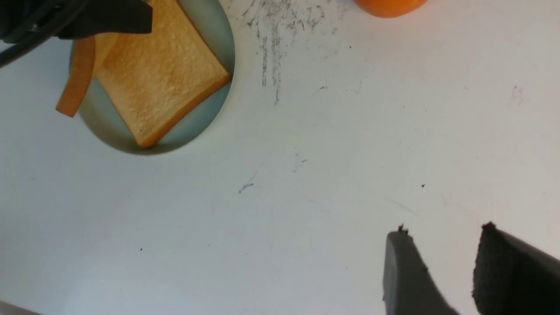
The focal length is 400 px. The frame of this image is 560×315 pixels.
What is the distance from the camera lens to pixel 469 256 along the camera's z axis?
1.111ft

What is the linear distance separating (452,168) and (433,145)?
0.025 meters

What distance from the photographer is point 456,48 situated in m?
0.348

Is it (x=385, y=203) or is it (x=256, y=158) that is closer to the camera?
(x=385, y=203)

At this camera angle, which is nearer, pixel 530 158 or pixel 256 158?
pixel 530 158

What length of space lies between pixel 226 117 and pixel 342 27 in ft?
0.464

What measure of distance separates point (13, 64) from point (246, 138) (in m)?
0.305

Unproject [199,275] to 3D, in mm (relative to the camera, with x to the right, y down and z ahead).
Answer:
(-89, 111, 397)

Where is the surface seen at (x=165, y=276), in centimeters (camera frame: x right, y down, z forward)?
(-12.6, 11.3, 40.6)

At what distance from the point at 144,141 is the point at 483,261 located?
0.359 meters

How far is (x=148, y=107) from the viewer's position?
389 millimetres

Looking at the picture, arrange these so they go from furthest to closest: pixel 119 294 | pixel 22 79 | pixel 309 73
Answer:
1. pixel 22 79
2. pixel 119 294
3. pixel 309 73

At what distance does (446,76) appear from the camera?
34.9cm

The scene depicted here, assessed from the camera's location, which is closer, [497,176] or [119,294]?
[497,176]

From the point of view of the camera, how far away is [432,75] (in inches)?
13.86

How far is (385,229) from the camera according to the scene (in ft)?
1.169

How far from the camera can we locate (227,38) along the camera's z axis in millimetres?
395

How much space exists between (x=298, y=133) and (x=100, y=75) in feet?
0.688

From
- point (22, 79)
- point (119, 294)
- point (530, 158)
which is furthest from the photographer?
point (22, 79)

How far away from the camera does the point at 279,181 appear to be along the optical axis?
15.04 inches

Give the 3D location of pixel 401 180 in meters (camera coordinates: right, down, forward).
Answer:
(0.101, 0.013, 0.355)

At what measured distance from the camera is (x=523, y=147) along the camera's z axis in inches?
13.08

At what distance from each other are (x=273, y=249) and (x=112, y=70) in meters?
0.240
